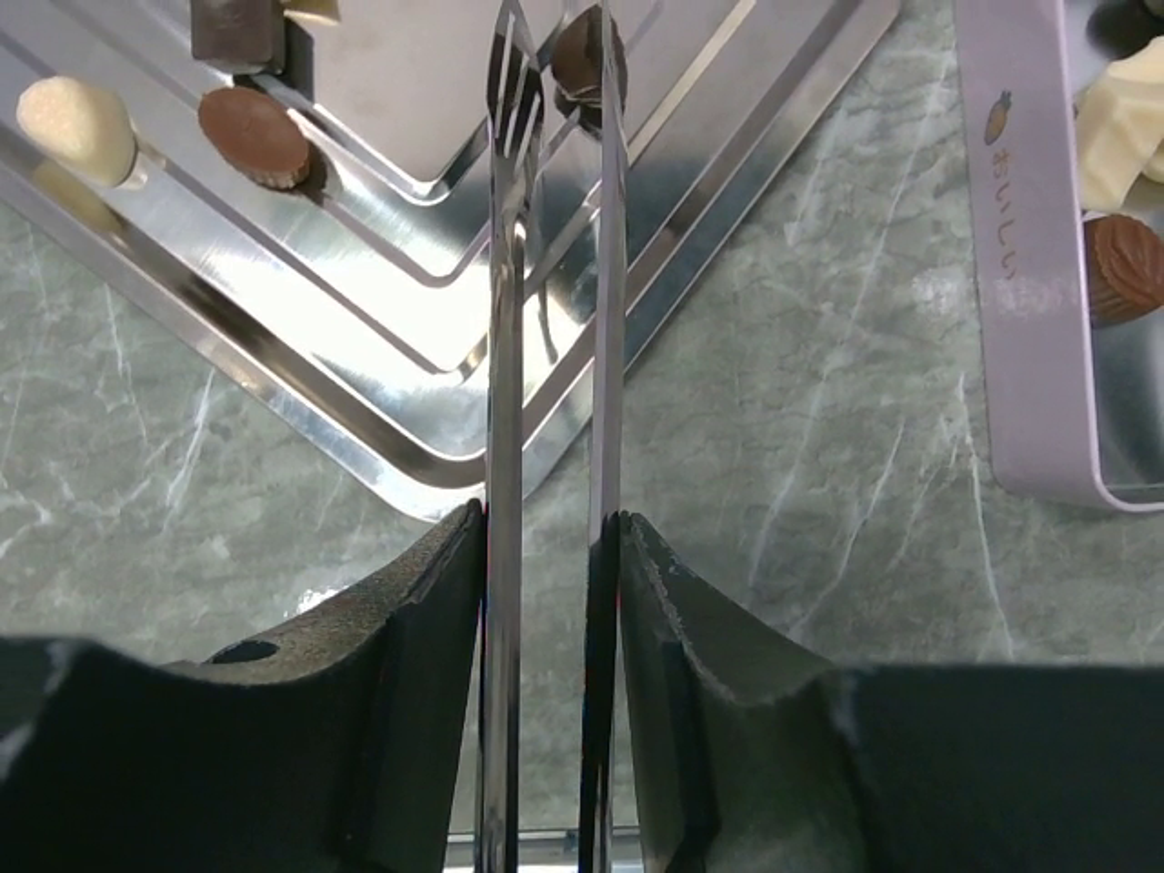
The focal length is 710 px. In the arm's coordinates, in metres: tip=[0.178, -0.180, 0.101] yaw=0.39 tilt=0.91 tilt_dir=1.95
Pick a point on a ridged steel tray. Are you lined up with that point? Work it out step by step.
Ridged steel tray: pixel (337, 295)
Where the gripper would land, going straight down: (559, 499)
Gap right in the picture ≈ -0.078 m
Gap up in the picture ≈ 0.069 m
Picture right, in the arm's axes = (cos(yaw), sin(yaw)) = (cos(0.39), sin(0.39)) = (0.925, 0.380)
Picture up, in the arm's axes = (-sin(yaw), cos(yaw)) = (-0.380, 0.925)
Move = gap right * picture right + gap up * picture up = -0.078 * (0.925, 0.380) + 0.069 * (-0.380, 0.925) = (-0.098, 0.034) m
Goal = tip + move = (0.178, -0.180) + (-0.098, 0.034) = (0.080, -0.146) m
Length of the move = sqrt((-0.098)^2 + 0.034^2) = 0.104 m
Lined up (within 0.02 m)? 0.104 >= 0.02, so no
